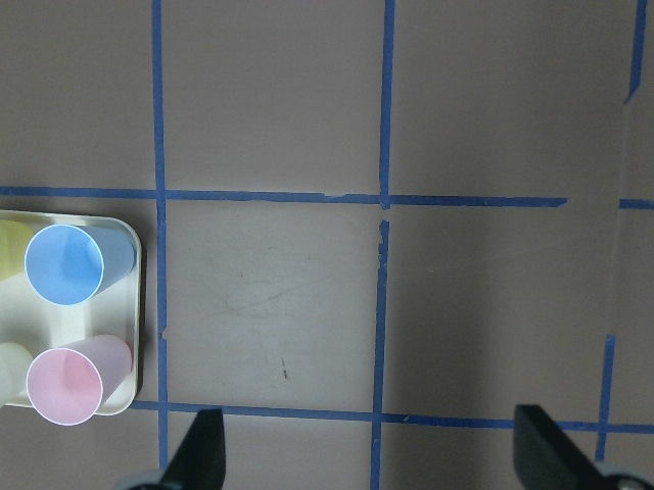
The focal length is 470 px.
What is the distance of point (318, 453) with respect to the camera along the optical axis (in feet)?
1.751

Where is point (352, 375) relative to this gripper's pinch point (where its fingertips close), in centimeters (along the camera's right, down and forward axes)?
(1.2, 8.4, 36.1)

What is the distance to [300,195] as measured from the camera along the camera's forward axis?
1.648 feet

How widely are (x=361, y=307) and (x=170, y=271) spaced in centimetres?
21.3

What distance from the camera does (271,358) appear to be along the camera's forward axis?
525 millimetres

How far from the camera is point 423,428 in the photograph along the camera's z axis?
522 millimetres

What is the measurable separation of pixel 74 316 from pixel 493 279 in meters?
0.463

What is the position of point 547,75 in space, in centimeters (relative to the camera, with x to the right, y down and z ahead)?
(21.7, -17.2, 47.2)

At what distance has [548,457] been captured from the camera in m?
0.122

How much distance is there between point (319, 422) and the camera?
0.529m

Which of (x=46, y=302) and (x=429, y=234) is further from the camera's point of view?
(x=46, y=302)

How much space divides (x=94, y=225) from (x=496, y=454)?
50.6 centimetres

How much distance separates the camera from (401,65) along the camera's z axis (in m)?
0.480

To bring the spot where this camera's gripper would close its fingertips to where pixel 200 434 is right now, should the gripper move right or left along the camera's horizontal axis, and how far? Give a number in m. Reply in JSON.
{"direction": "left", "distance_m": 0.047}

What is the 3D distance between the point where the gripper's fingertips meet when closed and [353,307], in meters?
0.352

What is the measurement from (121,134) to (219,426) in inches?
17.70

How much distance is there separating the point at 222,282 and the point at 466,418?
305 millimetres

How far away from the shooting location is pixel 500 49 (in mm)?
472

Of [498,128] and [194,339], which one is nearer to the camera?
[498,128]

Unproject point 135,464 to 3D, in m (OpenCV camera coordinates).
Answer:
(-0.227, 0.255, 0.551)

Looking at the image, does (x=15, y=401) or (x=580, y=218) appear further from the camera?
(x=15, y=401)

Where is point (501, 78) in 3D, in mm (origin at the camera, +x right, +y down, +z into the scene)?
(172, -170, 475)

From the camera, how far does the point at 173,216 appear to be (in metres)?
0.514

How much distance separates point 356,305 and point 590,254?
0.248 m

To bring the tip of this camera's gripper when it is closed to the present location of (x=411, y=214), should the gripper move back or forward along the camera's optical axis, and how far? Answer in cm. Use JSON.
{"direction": "forward", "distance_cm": 33.6}
